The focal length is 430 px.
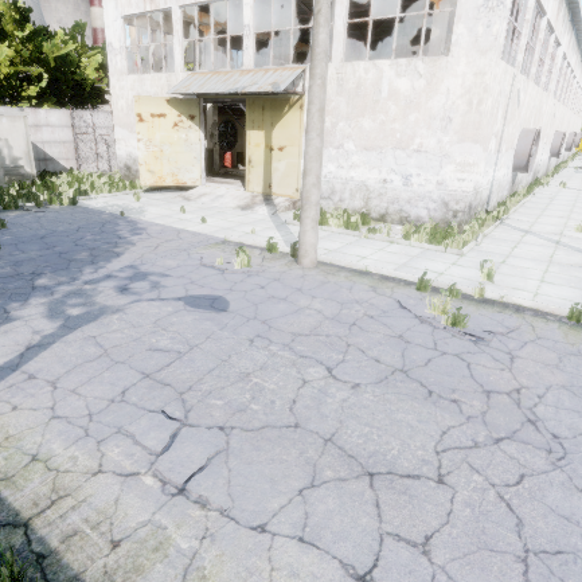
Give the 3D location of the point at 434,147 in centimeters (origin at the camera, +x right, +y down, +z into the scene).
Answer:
(470, -474, 1431)

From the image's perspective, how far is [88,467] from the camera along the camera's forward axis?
4.24 meters

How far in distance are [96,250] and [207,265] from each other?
3328 mm

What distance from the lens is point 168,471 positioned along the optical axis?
166 inches

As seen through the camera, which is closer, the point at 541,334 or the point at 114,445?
the point at 114,445

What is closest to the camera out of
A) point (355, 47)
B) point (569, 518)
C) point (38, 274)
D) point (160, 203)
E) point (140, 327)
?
point (569, 518)

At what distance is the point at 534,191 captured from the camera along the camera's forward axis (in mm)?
25008

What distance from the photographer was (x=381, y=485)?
4264mm

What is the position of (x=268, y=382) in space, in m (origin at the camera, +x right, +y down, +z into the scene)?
(-0.32, 1.23, 5.82)

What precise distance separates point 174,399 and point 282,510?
2079mm

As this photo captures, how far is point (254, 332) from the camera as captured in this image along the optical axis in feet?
23.5

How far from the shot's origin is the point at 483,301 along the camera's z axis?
8.98 meters

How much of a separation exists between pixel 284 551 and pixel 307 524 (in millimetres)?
330

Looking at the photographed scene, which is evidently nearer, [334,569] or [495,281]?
[334,569]

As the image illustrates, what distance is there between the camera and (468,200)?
47.3 feet

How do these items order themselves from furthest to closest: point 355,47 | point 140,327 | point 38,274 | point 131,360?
point 355,47
point 38,274
point 140,327
point 131,360

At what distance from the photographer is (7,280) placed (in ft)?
29.1

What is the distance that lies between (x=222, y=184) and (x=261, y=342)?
15.7 m

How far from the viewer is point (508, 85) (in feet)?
50.7

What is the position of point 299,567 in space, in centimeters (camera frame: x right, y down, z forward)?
(5, 218, 343)

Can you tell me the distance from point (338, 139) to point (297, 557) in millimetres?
14885

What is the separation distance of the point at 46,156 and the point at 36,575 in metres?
26.9

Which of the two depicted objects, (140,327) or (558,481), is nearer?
(558,481)
